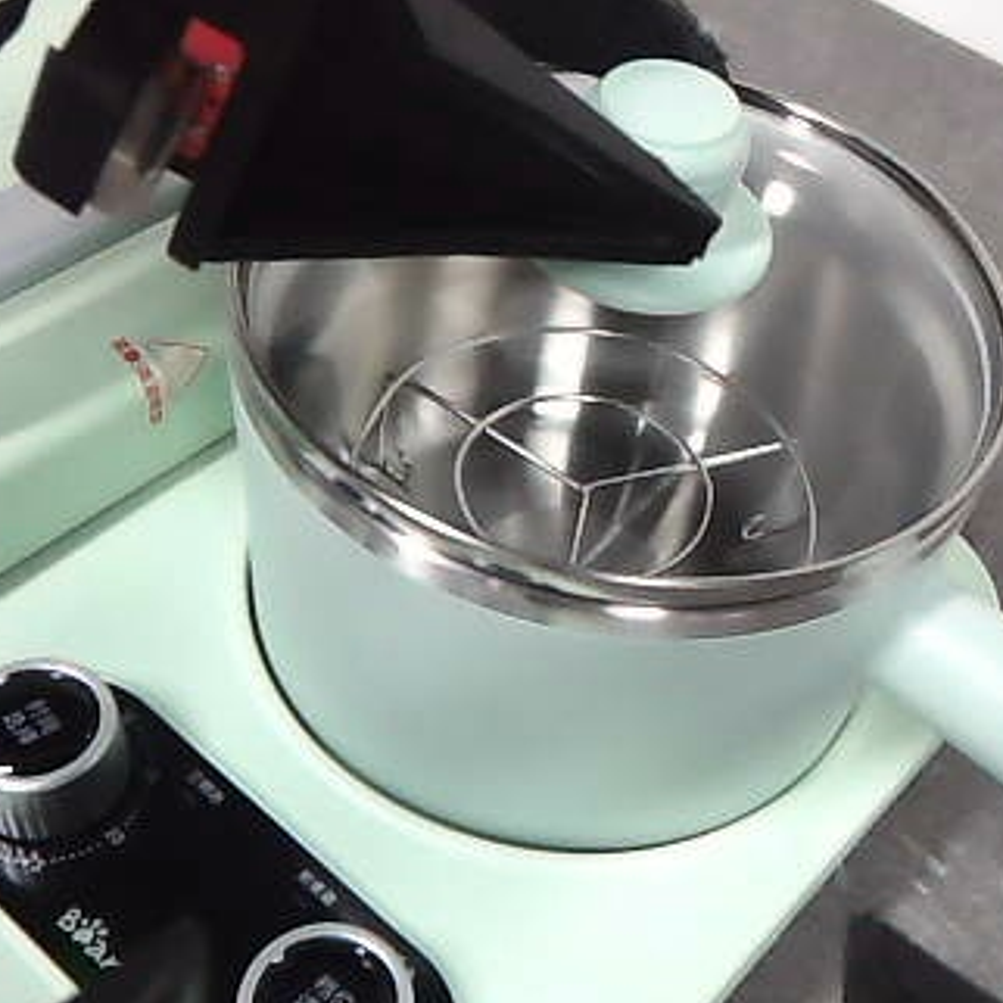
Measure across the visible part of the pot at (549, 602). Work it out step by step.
True size ≈ 15.1 cm
Opposite edges: (742, 812), (828, 122)
Size in the image = sqrt((828 - 742)^2 + (812 - 122)^2) = 695 px
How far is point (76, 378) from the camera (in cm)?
32.4
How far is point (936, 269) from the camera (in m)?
0.295
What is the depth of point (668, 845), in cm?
30.7
